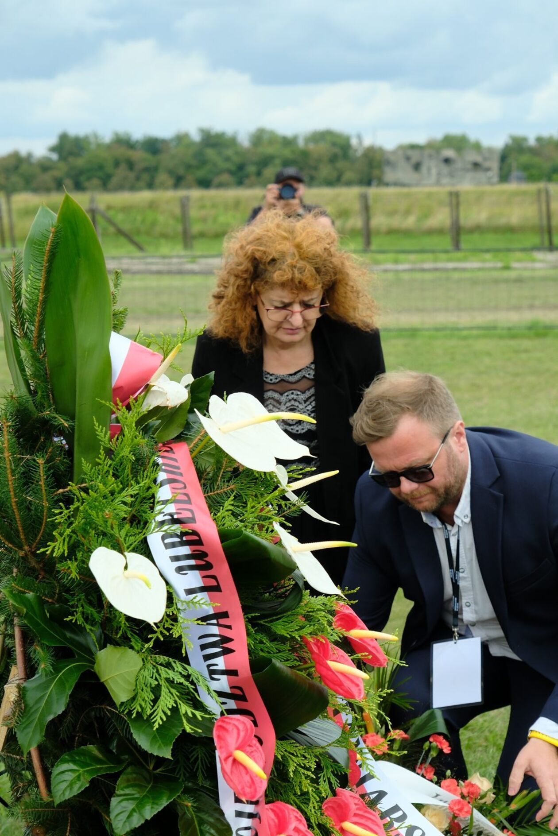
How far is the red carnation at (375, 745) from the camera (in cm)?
185.8
